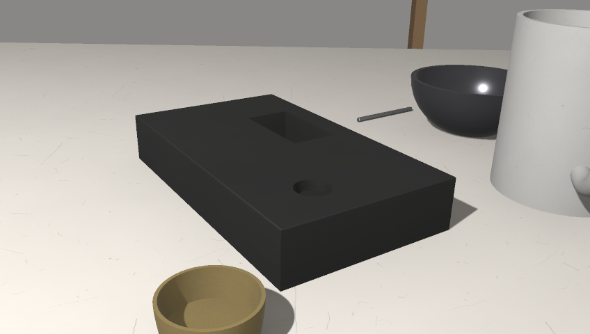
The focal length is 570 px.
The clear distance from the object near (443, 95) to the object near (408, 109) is 19 mm.
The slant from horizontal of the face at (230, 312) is 0°.
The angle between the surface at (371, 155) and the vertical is 90°.
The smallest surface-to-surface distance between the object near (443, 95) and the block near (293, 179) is 86 mm.
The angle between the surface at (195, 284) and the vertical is 6°.
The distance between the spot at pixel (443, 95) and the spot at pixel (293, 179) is 163 mm.
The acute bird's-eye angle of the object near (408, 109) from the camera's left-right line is 34°.
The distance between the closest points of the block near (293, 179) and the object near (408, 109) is 69 mm.
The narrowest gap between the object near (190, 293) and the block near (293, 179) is 17 mm.
